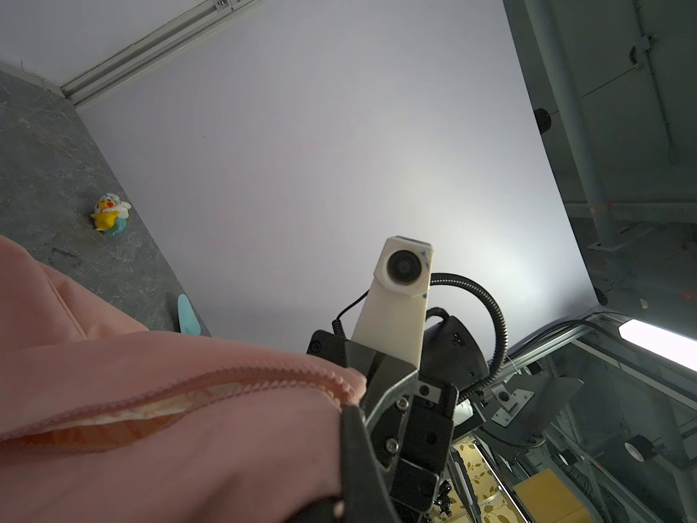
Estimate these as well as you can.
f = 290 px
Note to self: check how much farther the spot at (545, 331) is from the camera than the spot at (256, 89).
approx. 0.188 meters
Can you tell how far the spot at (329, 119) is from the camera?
approx. 0.671 meters
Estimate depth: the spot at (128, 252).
approx. 0.517 meters
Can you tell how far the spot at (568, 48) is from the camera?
approx. 2.056 meters
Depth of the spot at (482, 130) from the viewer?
approx. 0.720 meters
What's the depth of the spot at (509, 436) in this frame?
approx. 0.698 meters
